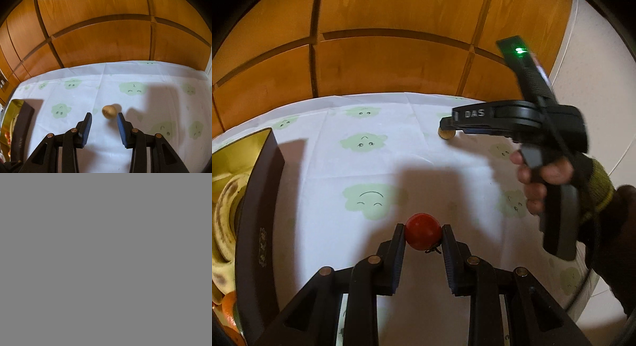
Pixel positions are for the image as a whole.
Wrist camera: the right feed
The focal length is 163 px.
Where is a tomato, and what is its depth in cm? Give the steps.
Location: (423, 231)
Endpoints: (417, 250), (428, 214)
Size in pixels = sqrt((428 - 417)^2 + (250 - 214)^2) = 38 px
True size: about 2.8 cm
Distance from the camera = focal length * true size / size in pixels = 163 * 2.8 / 38 = 12.0 cm
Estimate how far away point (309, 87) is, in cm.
26.7
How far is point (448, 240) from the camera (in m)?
0.100
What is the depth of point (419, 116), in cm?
29.0
